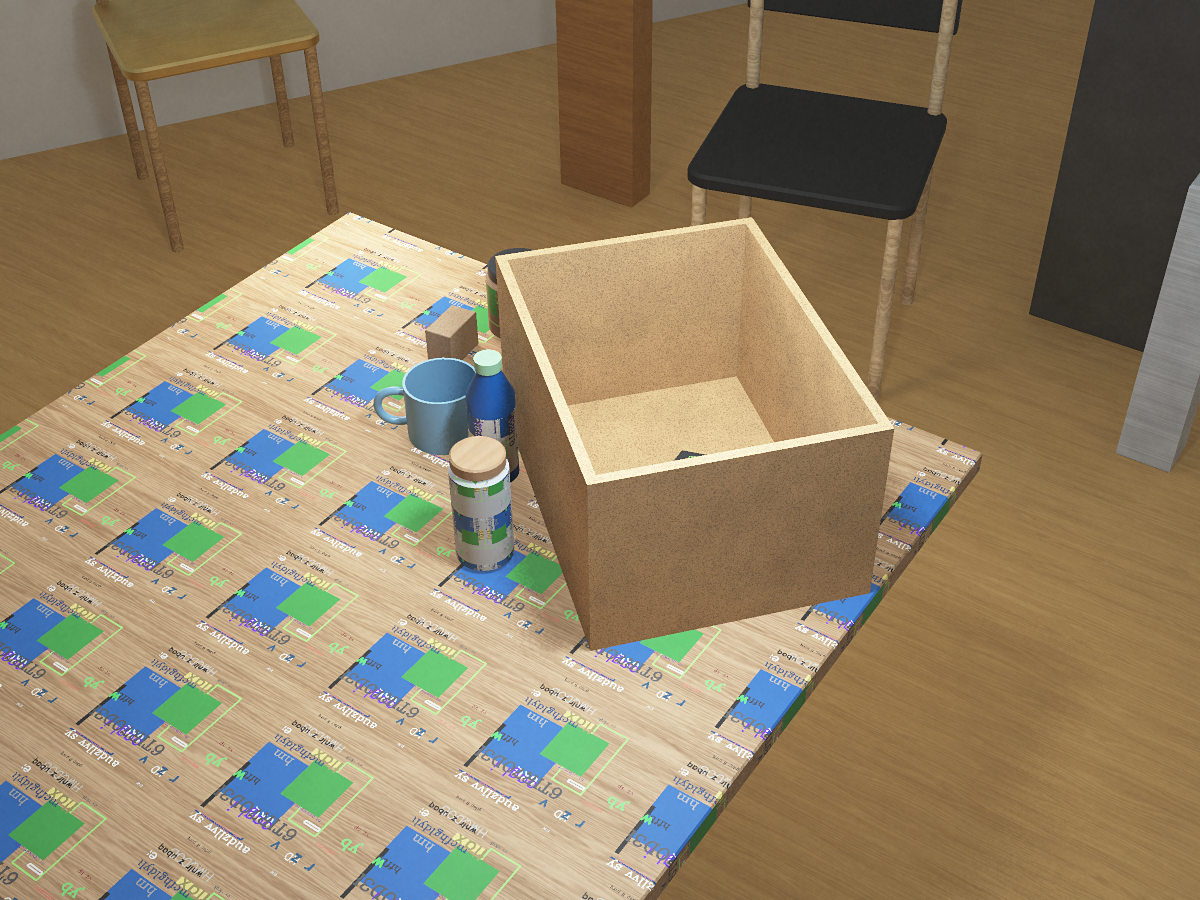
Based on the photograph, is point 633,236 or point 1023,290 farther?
point 1023,290

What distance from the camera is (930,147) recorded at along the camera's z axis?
2.895 m

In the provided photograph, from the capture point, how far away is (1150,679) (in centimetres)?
244.7

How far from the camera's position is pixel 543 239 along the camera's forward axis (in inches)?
138.46

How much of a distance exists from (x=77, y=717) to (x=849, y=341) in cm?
210.1

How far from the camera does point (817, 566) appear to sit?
1.496 meters

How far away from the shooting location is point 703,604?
1.487 metres

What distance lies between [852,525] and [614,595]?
24.7 cm

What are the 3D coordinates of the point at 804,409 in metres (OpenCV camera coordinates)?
(0.221, -0.044, 1.607)

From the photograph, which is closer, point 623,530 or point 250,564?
point 623,530

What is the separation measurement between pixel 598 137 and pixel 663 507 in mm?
2315

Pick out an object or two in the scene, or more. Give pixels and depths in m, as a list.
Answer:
- mug [432, 418]: 1.689 m
- box [452, 334]: 1.823 m

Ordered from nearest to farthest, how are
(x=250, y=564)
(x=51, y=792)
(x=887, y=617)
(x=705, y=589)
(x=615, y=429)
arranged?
(x=51, y=792), (x=705, y=589), (x=250, y=564), (x=615, y=429), (x=887, y=617)

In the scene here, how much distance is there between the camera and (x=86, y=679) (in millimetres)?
1463

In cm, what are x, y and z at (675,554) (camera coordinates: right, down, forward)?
(7.3, 10.1, 143.2)

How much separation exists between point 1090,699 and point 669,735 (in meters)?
1.257

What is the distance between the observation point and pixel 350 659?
1.480m

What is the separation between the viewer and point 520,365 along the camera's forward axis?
1.604 m
